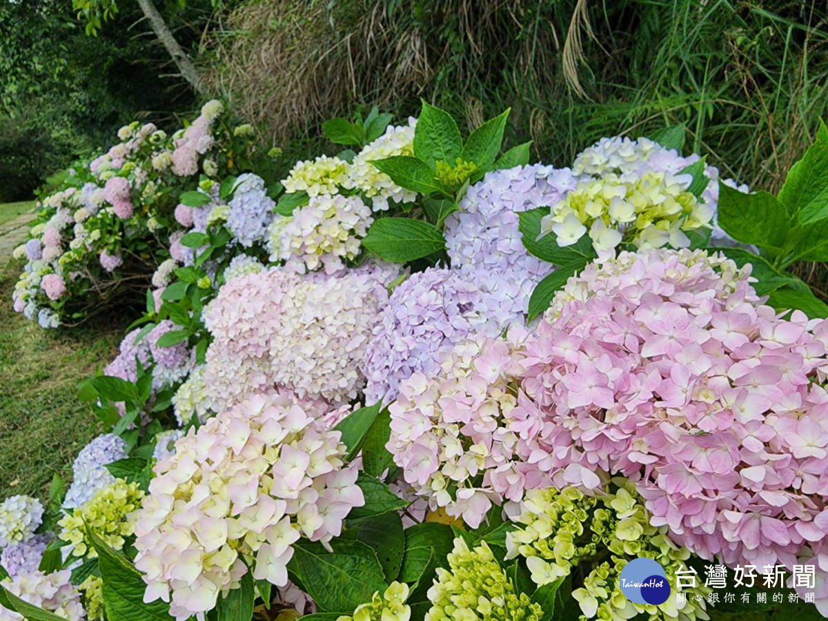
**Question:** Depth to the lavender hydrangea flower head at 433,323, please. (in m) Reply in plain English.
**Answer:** 0.798 m or so.

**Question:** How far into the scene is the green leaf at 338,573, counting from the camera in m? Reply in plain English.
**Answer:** About 0.604 m.

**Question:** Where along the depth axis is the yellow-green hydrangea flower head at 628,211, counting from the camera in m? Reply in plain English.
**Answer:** It's roughly 0.732 m from the lens.

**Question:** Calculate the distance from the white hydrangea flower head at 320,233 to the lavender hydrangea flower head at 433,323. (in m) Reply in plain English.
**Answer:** Somewhere around 0.227 m.

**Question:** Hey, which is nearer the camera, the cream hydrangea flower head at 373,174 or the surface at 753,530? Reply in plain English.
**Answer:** The surface at 753,530, by the look of it.

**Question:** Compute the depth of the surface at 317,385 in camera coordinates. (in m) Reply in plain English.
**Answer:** It's about 0.881 m away.

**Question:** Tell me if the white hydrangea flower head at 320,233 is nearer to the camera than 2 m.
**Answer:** yes

